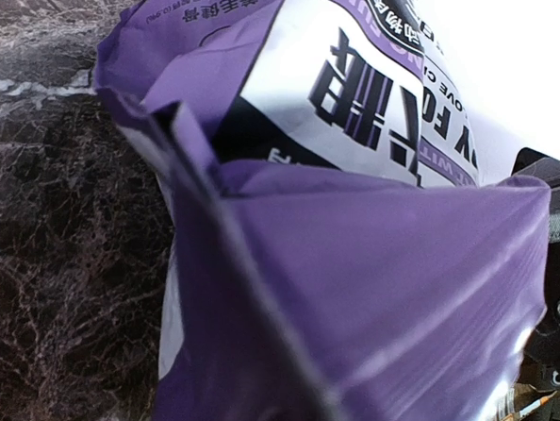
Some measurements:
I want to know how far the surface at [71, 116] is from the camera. 11.7 cm
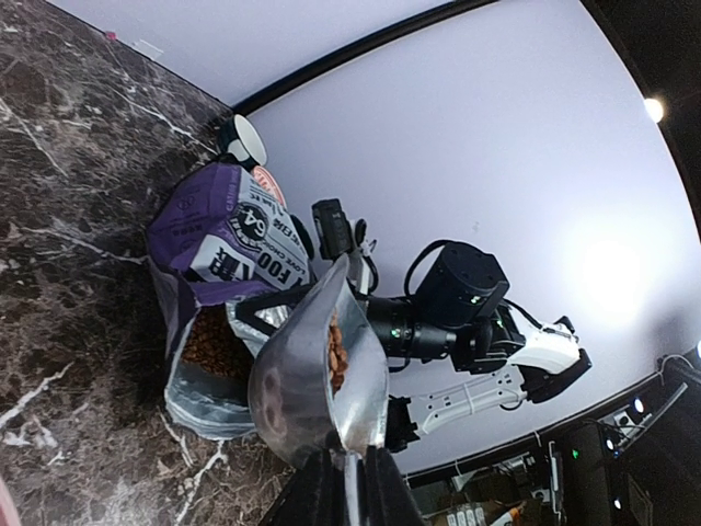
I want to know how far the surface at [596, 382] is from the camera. 70.7 cm
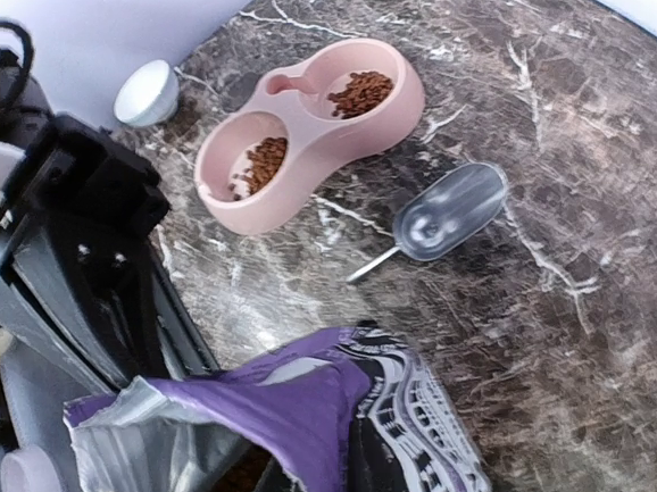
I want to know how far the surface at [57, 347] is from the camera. 10.9 cm
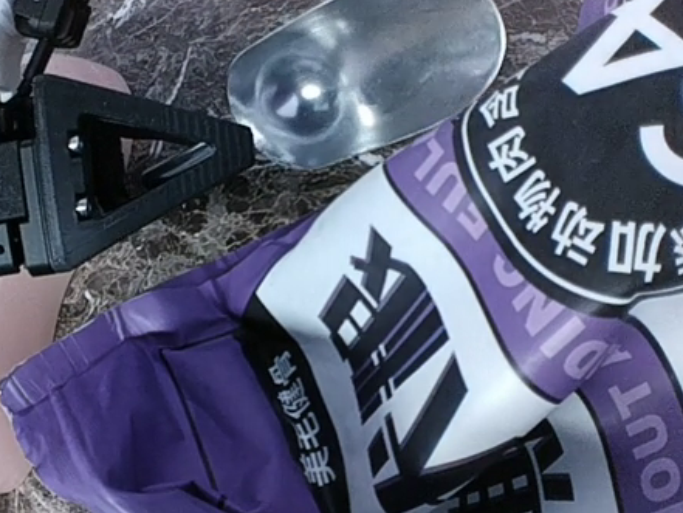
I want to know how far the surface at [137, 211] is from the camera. 17.3 cm
